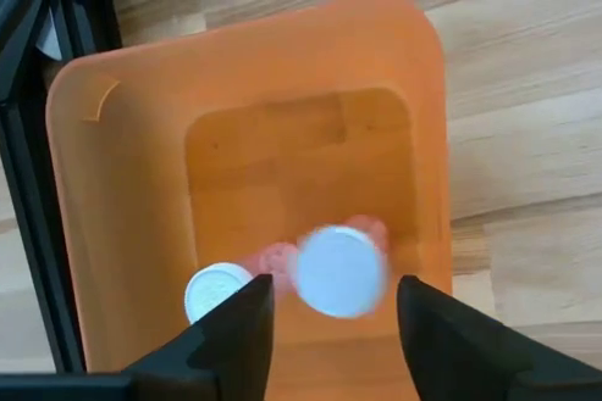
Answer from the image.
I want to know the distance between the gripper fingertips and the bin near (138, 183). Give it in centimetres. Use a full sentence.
From the end effector fingertips to the bin near (138, 183) it is 10.7 centimetres.
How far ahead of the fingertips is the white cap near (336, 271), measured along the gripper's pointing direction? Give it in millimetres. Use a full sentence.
The fingertips would come level with the white cap near (336, 271) after a forward move of 6 millimetres.
